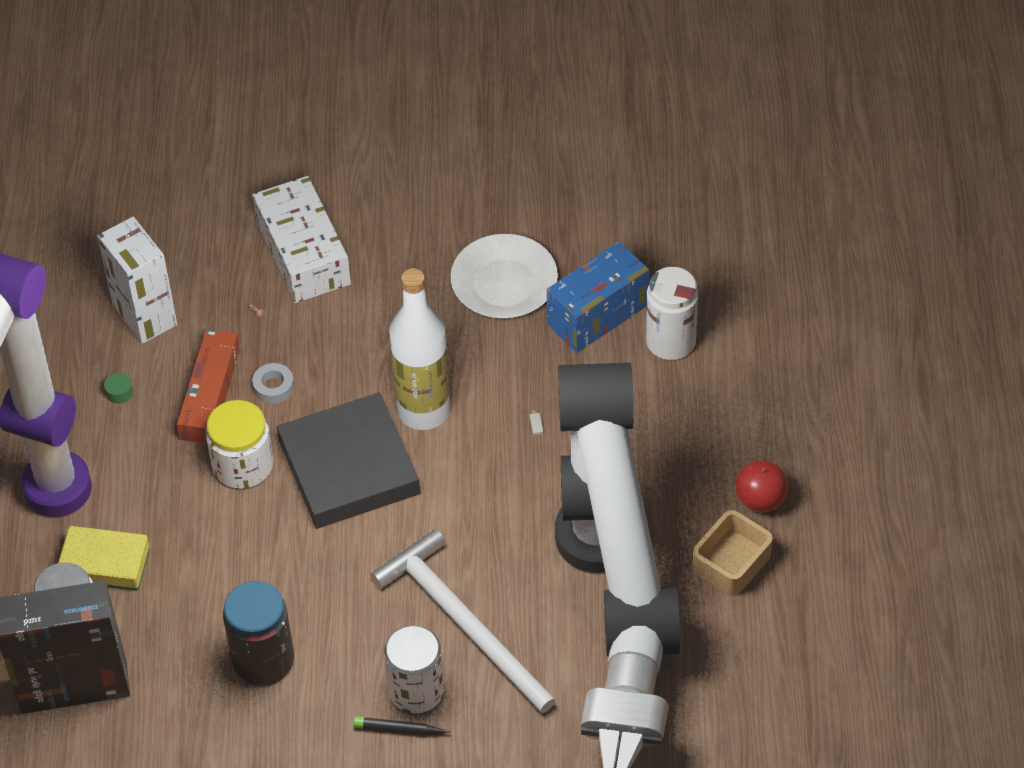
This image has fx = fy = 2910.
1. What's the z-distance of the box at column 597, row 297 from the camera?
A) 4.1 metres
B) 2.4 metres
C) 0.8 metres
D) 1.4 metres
A) 4.1 metres
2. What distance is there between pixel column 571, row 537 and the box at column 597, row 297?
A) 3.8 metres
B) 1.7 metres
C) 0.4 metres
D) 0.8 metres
C) 0.4 metres
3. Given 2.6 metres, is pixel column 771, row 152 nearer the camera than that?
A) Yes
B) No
B) No
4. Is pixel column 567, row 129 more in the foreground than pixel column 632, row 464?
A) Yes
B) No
B) No
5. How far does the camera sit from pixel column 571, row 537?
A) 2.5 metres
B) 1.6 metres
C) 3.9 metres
C) 3.9 metres
